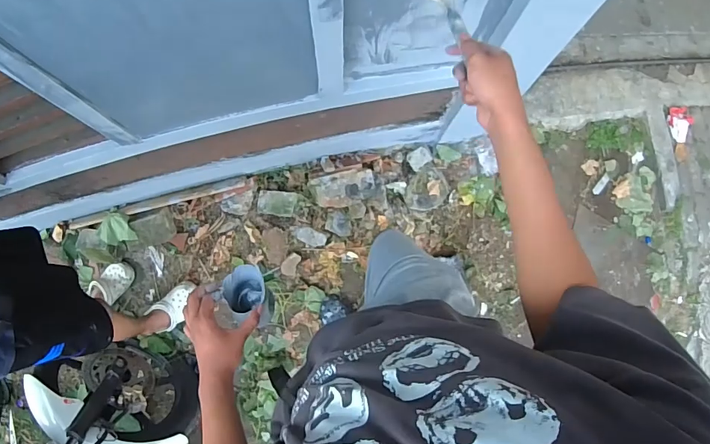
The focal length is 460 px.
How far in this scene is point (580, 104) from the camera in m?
1.549

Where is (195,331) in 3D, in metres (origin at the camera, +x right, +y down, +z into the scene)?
(-0.231, 0.161, 0.630)

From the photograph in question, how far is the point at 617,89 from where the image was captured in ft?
5.183

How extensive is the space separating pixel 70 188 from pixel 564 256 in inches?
53.73

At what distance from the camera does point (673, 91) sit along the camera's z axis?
63.48 inches

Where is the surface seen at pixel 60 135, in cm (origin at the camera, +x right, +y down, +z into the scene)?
(-66.6, -20.4, 88.1)

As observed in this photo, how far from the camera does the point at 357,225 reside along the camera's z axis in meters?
1.496

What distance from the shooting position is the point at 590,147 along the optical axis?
5.336ft

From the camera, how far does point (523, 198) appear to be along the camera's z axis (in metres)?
0.467

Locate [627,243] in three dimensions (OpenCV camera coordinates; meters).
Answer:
(1.126, 0.079, 1.651)

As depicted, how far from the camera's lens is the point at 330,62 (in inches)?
32.75

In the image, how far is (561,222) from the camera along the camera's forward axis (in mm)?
458

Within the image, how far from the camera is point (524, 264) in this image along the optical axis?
0.470m
